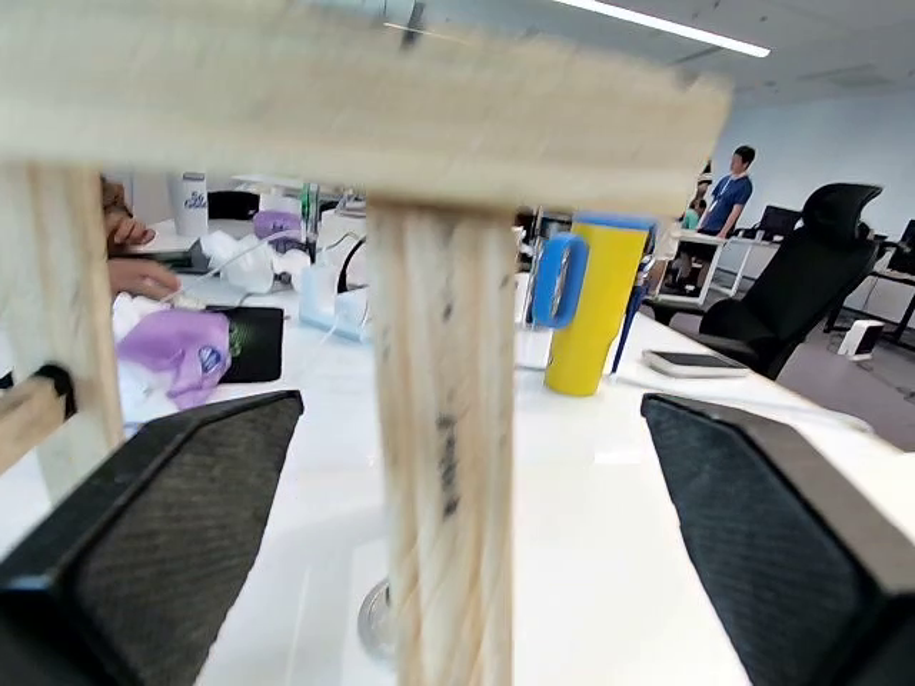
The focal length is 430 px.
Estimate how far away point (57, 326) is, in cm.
19.0
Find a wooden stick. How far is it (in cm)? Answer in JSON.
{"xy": [443, 263], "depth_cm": 10.0}
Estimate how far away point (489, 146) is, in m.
0.086
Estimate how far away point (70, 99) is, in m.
0.071
